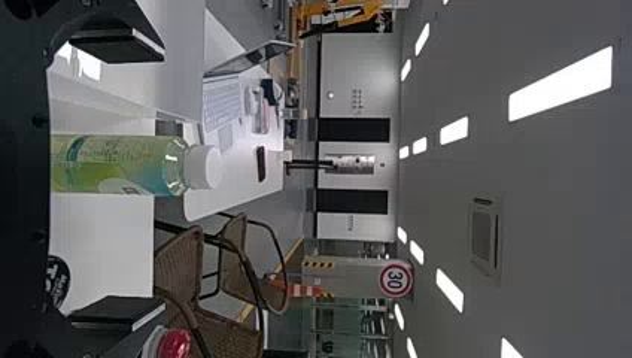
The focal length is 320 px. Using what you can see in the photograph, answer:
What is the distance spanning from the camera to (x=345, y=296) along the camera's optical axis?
734.9cm

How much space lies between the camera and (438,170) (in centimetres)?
561.0

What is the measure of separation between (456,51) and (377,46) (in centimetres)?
509.6

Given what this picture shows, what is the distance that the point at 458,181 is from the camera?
461.9 centimetres

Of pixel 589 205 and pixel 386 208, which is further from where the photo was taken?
pixel 386 208

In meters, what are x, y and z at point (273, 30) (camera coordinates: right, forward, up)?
(-0.648, 4.390, 2.001)

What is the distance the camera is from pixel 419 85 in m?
7.437

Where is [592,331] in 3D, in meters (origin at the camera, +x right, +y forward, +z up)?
(1.705, 2.022, -0.971)

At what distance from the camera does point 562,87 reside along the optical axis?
237.4 centimetres

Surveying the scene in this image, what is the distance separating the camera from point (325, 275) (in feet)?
24.231

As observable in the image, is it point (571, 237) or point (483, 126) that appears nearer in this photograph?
point (571, 237)

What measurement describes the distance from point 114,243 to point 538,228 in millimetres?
3042

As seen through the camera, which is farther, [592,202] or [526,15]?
[526,15]

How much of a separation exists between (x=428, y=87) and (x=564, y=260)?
16.237 feet

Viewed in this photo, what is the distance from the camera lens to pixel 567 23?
2405 mm

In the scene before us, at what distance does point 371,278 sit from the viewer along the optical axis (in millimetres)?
7356

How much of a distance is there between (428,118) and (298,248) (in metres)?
4.492

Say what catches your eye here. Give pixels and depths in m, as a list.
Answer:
- round black cap [58, 282]: 0.189 m
